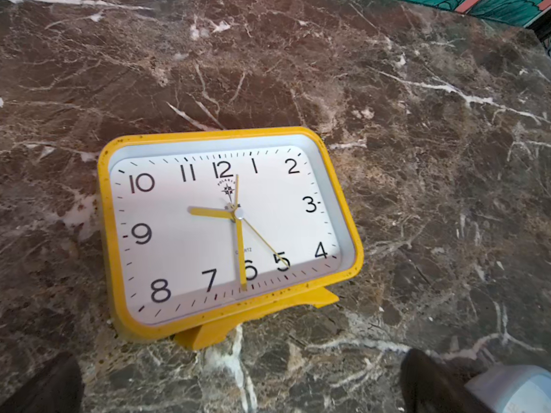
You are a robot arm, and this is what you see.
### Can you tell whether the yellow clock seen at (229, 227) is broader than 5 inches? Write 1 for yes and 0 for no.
0

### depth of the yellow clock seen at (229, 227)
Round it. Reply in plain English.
The camera sees the yellow clock seen at (229, 227) at a depth of 19 centimetres.

